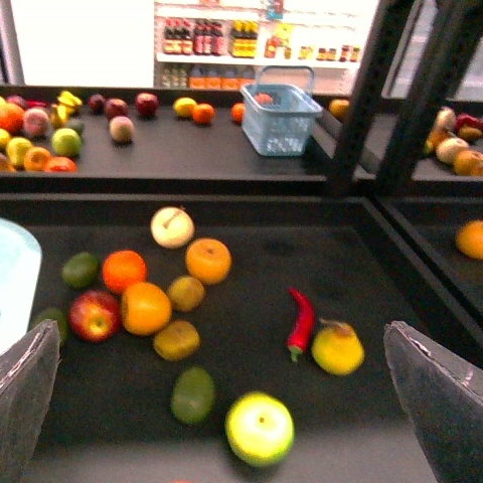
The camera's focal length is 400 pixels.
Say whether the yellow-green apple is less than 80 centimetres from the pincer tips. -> Yes
